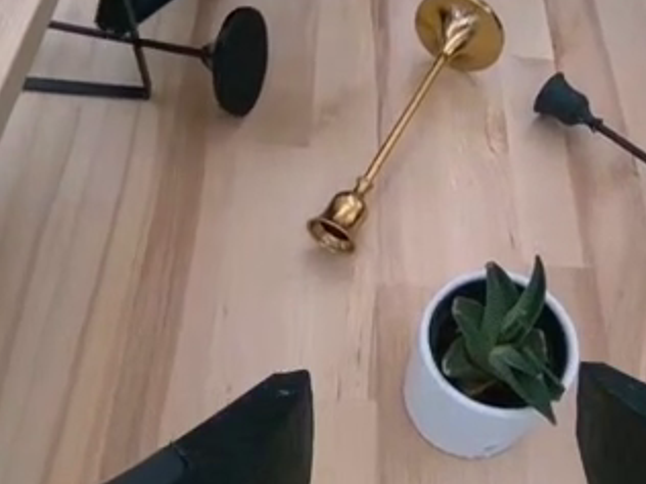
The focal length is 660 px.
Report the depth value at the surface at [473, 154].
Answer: Maybe 455 mm.
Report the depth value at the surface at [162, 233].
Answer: Maybe 412 mm.
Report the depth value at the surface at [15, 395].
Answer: Maybe 355 mm.
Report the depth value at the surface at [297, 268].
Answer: Maybe 401 mm.
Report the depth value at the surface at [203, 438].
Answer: Maybe 77 mm.
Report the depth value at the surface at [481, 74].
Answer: Maybe 498 mm.
